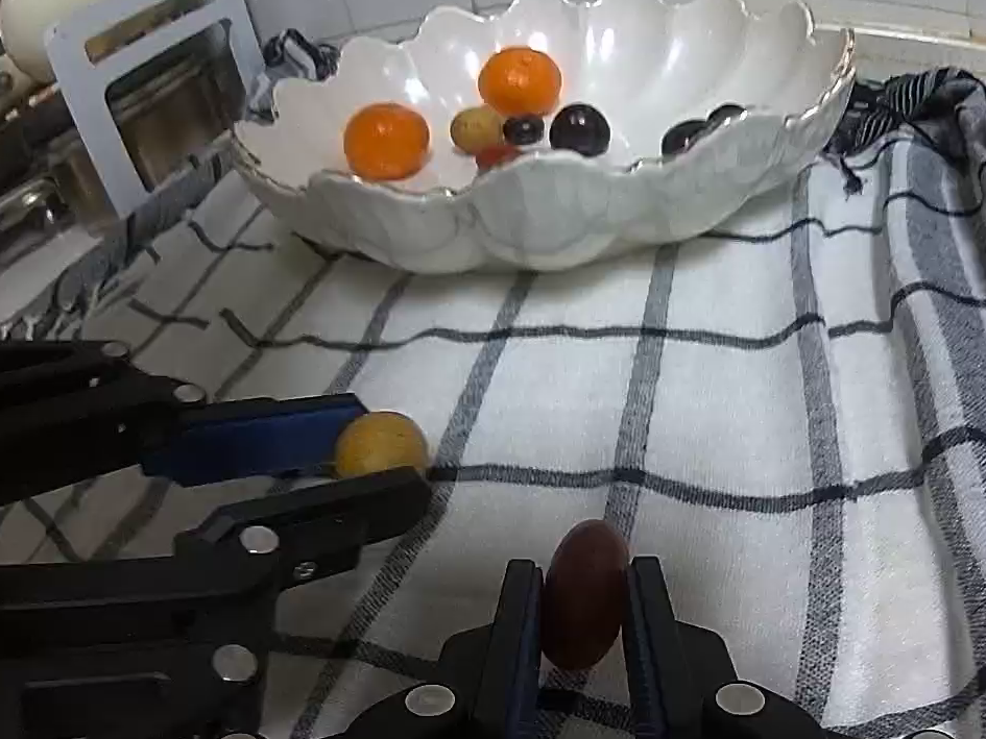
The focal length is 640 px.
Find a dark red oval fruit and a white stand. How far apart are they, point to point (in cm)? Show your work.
Dark red oval fruit: pixel (585, 582), depth ≈ 12.0 cm
White stand: pixel (81, 78), depth ≈ 26.3 cm
Difference across the image ≈ 38.1 cm
Depth difference = 26.3 - 12.0 = 14.3 cm
Distance = √(difference across the image² + depth difference²) = √(38.1² + 14.3²) = 40.7 cm
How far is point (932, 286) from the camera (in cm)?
18.8
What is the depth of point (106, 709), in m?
0.067
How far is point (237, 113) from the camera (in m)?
0.424
